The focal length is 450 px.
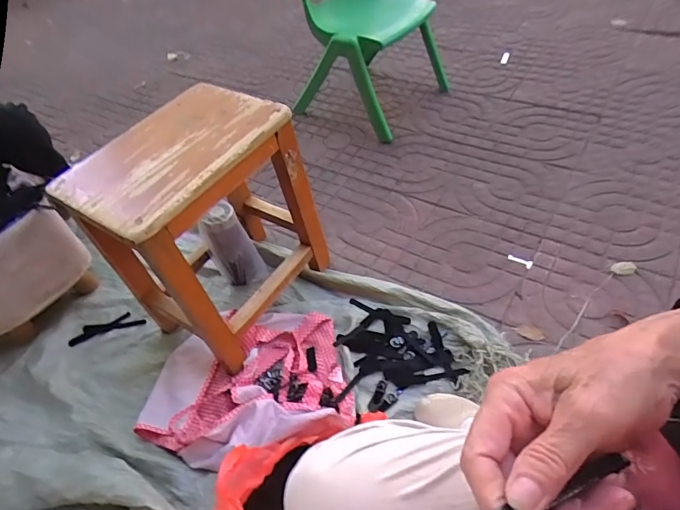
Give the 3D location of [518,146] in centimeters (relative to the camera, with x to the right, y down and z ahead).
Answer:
(44.7, -27.2, 113.1)

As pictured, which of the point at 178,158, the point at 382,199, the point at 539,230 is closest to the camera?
the point at 178,158

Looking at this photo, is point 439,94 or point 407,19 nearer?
point 407,19

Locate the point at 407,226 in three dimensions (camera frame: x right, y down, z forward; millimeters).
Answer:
(151, -65, 1015)

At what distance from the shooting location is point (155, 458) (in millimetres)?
738

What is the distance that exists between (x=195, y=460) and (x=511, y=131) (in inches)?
41.02

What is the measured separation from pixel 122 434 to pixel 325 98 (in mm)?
1019

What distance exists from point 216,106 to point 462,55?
0.986 metres

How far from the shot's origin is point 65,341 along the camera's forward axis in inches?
36.30

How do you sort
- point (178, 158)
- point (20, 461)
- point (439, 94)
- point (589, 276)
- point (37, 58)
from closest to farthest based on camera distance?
1. point (178, 158)
2. point (20, 461)
3. point (589, 276)
4. point (439, 94)
5. point (37, 58)

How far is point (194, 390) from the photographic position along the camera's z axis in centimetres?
80.5

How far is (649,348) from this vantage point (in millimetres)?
245

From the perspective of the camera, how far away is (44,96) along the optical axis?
1628 mm

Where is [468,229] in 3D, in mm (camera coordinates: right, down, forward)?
(284, -55, 996)

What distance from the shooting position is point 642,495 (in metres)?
0.287

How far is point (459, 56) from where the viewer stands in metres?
1.424

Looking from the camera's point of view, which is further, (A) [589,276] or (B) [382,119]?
(B) [382,119]

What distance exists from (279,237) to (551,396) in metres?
0.849

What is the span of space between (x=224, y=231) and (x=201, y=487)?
434mm

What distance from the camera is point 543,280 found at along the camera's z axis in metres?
0.887

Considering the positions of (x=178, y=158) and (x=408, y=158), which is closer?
(x=178, y=158)

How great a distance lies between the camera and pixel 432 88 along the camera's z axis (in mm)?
1322

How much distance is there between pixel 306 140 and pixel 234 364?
0.681 metres
